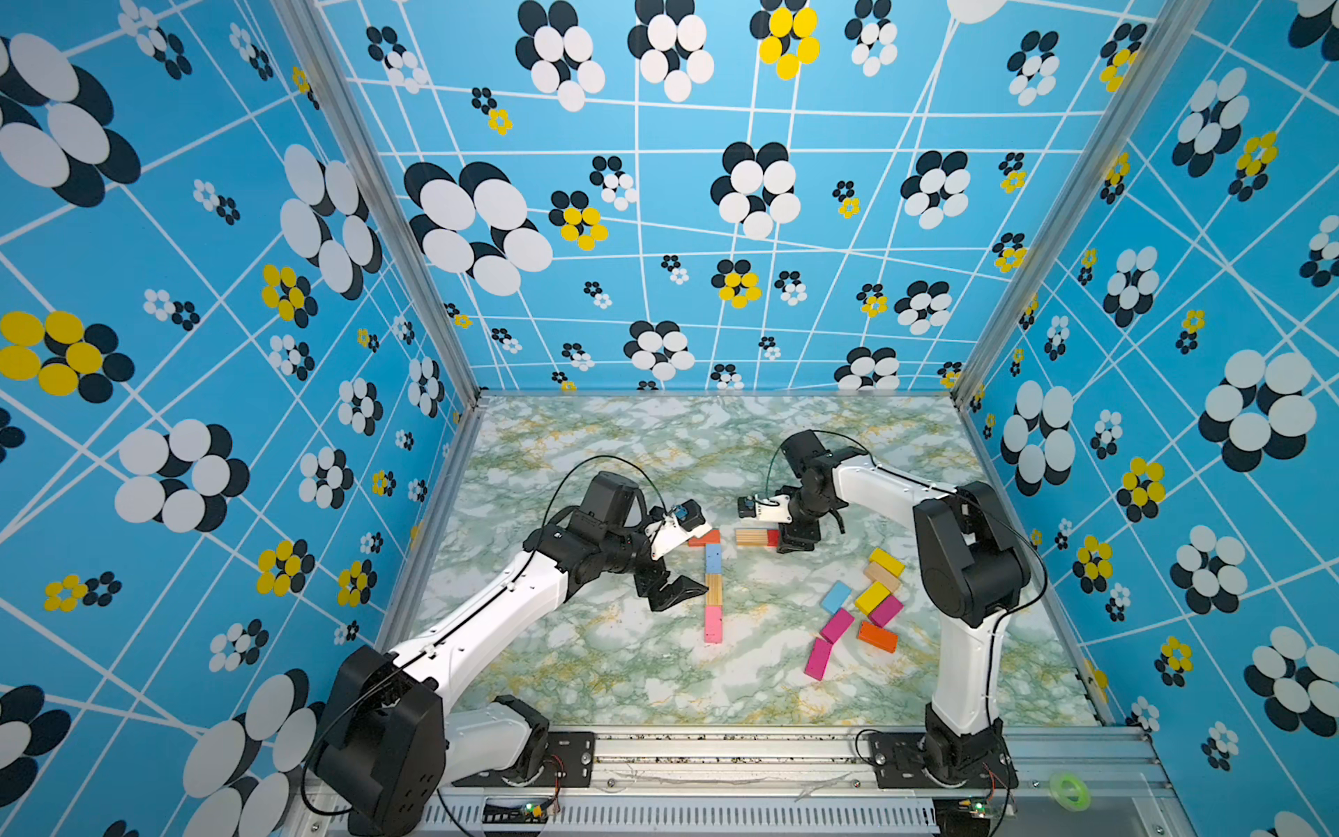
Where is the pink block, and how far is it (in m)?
(713, 616), 0.885 m
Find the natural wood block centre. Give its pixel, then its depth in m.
(745, 537), 0.976 m
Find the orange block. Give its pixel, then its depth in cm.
(867, 631), 87.9 cm
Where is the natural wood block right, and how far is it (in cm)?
(874, 572), 93.3 cm
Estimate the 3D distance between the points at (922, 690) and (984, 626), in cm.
32.9
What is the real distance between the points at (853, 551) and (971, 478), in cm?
32.6
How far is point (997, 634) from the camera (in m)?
0.567
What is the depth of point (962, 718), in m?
0.624
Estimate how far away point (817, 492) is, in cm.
77.7
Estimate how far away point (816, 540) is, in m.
0.887
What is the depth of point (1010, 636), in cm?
86.7
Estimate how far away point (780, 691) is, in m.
0.816
